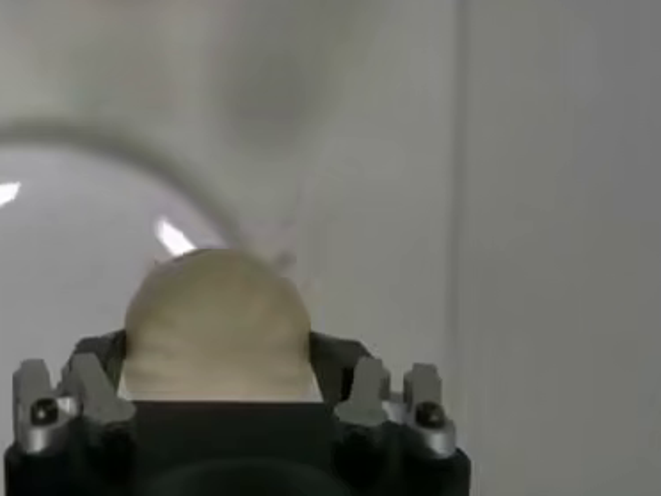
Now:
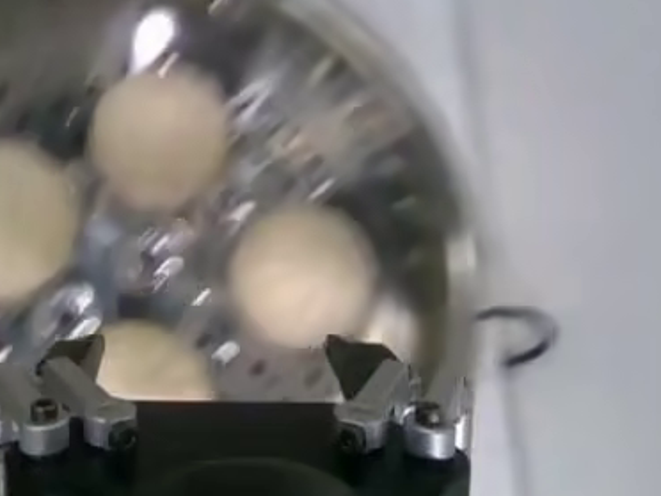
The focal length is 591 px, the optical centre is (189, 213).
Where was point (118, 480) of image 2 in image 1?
on the gripper
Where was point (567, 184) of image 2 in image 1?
out of view
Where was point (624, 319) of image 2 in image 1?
out of view
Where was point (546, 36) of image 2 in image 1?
out of view
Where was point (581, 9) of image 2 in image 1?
out of view
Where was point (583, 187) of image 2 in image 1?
out of view
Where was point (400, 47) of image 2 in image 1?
out of view
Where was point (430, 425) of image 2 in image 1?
on the gripper
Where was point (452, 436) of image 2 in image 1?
on the gripper
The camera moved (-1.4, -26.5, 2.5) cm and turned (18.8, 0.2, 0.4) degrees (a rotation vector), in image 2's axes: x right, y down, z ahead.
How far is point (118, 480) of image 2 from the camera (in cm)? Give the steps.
Match in image 1: it moves with the camera, so can't triangulate
Estimated depth ≈ 13.2 cm
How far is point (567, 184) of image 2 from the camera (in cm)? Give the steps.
Match in image 1: out of view, so can't triangulate
Estimated depth ≈ 56.3 cm
